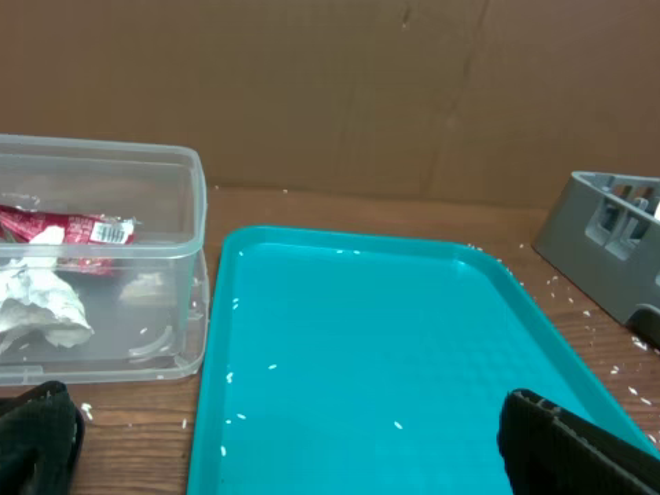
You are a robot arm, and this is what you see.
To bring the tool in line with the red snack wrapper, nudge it left.
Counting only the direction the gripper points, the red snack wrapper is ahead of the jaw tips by 28 centimeters.
